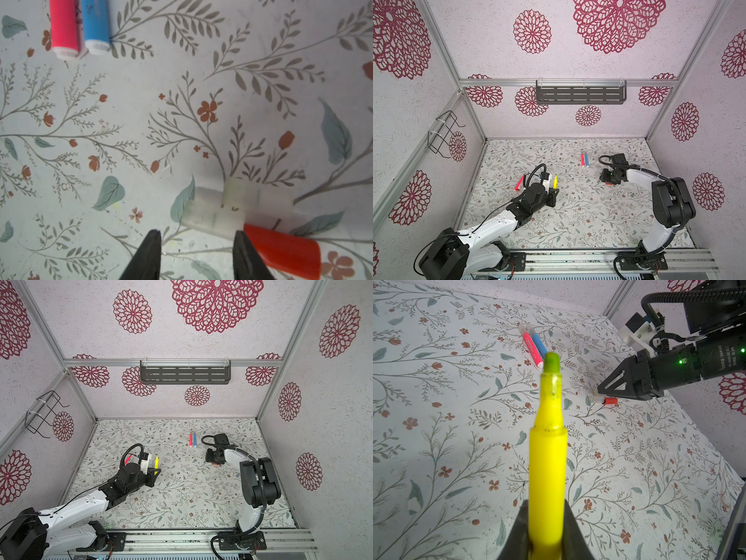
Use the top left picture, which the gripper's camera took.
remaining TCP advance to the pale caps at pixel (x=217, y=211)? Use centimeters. About 2.7 cm.
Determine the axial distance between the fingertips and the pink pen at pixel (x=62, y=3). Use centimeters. About 10.1 cm.
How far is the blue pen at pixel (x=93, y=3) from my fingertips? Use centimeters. About 14.9 cm.
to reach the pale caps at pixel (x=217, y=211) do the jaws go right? Yes.
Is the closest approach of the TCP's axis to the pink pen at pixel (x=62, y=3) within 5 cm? No.
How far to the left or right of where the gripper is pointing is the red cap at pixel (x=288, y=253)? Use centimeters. 4.7 cm right.
